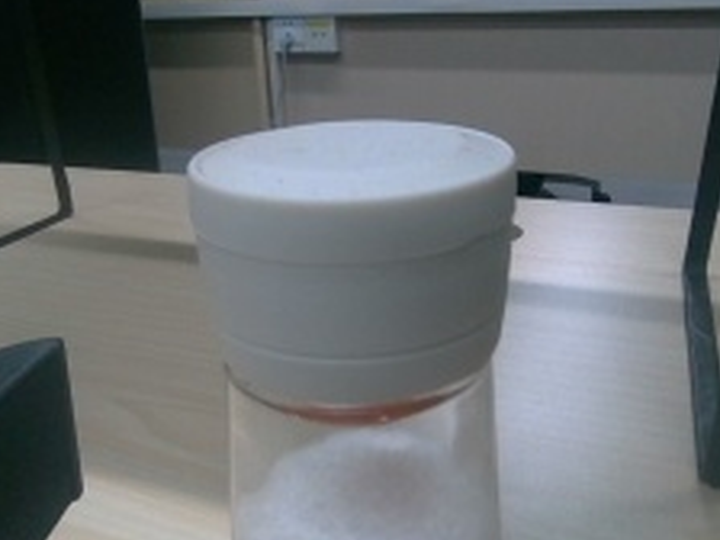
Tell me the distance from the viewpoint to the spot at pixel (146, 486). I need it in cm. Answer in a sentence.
It's 24.5 centimeters away.
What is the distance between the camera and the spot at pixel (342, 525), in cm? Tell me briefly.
12.9 centimeters from the camera.
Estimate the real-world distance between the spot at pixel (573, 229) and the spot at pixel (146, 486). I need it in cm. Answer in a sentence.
The distance is about 32.9 centimeters.
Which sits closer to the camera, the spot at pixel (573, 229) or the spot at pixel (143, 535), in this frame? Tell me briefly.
the spot at pixel (143, 535)
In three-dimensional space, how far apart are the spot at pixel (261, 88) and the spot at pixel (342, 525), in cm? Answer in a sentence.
They're about 188.5 centimeters apart.
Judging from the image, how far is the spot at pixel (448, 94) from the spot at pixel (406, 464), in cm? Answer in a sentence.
That's roughly 171.1 centimeters.
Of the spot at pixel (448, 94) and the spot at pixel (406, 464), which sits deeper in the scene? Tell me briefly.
The spot at pixel (448, 94).
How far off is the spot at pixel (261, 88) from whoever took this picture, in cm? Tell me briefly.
Around 191.7 centimeters.
